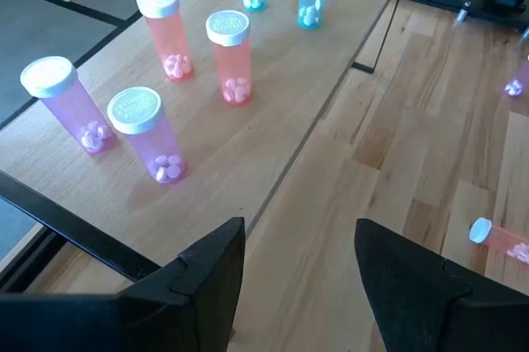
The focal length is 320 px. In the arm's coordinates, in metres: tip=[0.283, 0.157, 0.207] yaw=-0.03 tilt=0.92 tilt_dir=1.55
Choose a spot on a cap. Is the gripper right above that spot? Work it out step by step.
Cap: pixel (228, 21)
Where the gripper would land: (290, 326)
Offset right in the picture: about -0.039 m
Offset up in the picture: about 0.143 m
Picture right, in the arm's axes = (cos(yaw), sin(yaw)) = (cos(-0.03), sin(-0.03)) = (1.000, -0.030)
Picture up, in the arm's axes = (-sin(yaw), cos(yaw)) = (0.030, 1.000)
Move = offset right * picture right + offset up * picture up = -0.039 * (1.000, -0.030) + 0.143 * (0.030, 1.000) = (-0.035, 0.144) m
Goal = tip + move = (0.283, 0.157) + (-0.035, 0.144) = (0.248, 0.301) m
Distance to move = sqrt((-0.035)^2 + 0.144^2) = 0.148 m
Lined up (within 0.02 m)? 0.148 >= 0.02, so no
